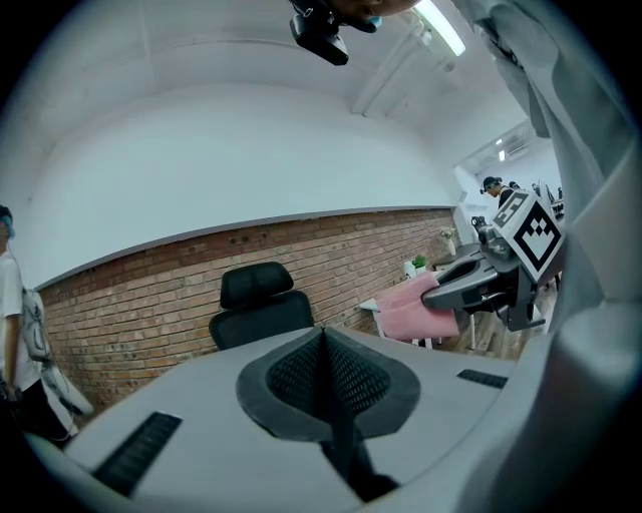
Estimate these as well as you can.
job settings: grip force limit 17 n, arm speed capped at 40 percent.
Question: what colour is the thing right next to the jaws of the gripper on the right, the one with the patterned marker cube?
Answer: pink

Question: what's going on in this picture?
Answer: it's a fisheye view of a room with a pale surface up front, a black office chair by a part-brick wall, a gripper with a patterned marker next to something pink, and a few people around the edges.

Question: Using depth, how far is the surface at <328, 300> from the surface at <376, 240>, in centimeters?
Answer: 75.9 cm.

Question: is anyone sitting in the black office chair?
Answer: no, the black office chair is empty.

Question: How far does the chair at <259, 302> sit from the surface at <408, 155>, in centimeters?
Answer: 271.7 cm.

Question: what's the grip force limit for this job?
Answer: the grip force limit is 17 n.

